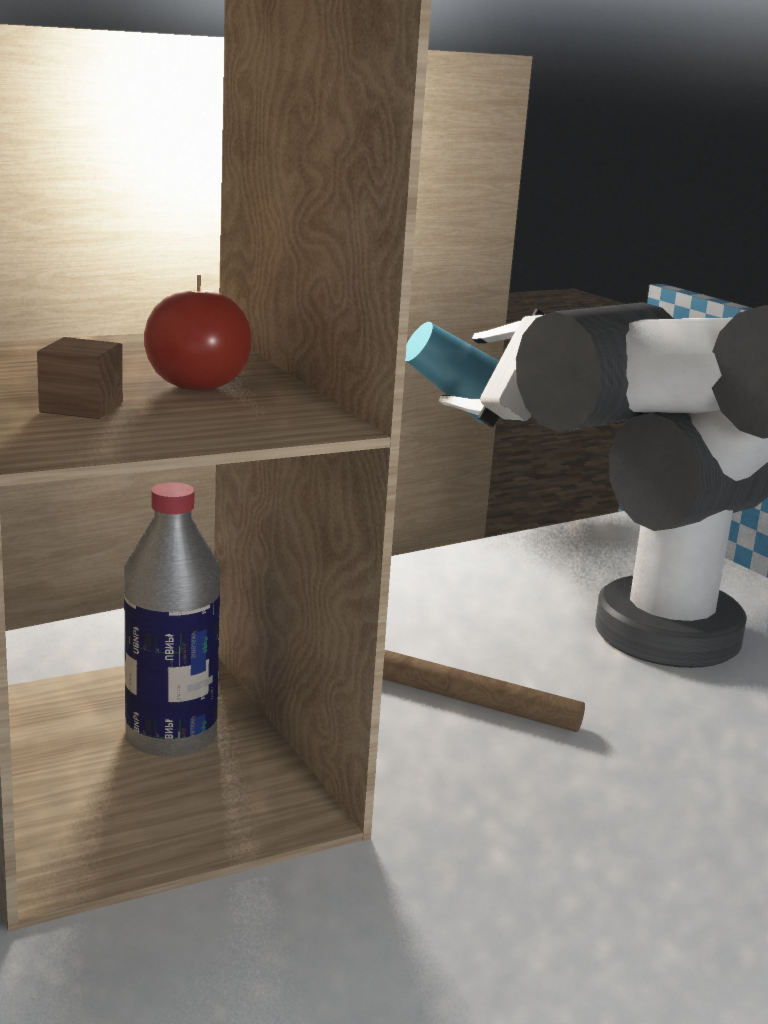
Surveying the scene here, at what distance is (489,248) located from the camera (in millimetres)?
1635

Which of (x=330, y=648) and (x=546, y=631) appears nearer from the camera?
(x=330, y=648)

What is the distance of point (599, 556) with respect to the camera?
1380 mm

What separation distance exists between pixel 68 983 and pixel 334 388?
1.287 feet

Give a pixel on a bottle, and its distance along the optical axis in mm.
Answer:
(171,631), 904 mm

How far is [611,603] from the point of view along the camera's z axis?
1180mm

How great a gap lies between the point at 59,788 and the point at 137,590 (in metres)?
0.15

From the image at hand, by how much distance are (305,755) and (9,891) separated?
0.26m

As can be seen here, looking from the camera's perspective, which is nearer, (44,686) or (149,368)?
(149,368)

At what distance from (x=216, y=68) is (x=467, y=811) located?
851 millimetres

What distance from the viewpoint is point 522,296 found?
6.76 metres

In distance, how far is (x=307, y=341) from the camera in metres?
0.86

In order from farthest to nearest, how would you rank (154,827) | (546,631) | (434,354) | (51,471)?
(434,354) → (546,631) → (154,827) → (51,471)

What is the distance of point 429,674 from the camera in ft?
3.47

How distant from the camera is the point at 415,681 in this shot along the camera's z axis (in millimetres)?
1062

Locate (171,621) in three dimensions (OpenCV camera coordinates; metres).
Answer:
(-0.150, 0.077, 0.902)

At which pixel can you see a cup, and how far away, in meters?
(450, 362), 1.350 meters

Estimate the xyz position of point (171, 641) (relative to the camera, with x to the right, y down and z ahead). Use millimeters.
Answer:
(-151, 92, 907)

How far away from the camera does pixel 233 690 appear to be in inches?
40.93
